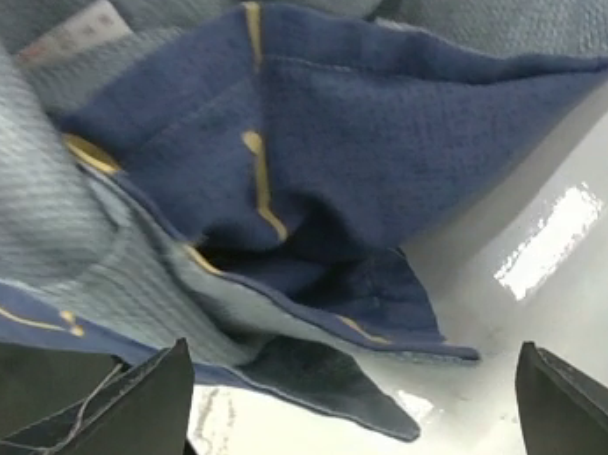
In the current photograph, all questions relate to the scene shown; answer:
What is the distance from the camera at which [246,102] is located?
20.6cm

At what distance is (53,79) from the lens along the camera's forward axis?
0.20 meters

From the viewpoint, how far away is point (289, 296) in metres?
0.23

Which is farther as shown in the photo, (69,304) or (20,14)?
(20,14)

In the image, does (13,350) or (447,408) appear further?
(13,350)

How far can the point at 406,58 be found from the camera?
216mm

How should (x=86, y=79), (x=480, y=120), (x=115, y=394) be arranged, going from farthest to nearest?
(x=480, y=120)
(x=86, y=79)
(x=115, y=394)

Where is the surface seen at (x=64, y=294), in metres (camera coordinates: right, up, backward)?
(-0.058, -0.016, -0.171)

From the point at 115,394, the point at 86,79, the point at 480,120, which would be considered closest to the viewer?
the point at 115,394

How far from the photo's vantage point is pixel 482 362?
9.64 inches

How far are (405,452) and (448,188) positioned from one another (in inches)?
4.11

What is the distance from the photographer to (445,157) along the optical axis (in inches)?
8.79

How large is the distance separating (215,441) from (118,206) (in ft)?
0.58

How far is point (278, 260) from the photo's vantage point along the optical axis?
9.01 inches

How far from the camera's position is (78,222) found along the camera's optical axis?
0.17 m

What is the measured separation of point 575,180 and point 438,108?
6.1cm

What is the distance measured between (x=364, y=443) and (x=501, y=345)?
0.229ft

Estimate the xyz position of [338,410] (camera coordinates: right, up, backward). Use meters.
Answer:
(0.012, -0.061, -0.226)

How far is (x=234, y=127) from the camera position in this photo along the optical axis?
203 mm

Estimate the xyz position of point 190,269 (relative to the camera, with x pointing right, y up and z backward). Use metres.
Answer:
(-0.029, -0.011, -0.179)

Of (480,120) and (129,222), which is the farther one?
(480,120)

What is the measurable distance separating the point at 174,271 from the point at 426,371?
0.12 meters

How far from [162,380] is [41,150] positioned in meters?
0.07
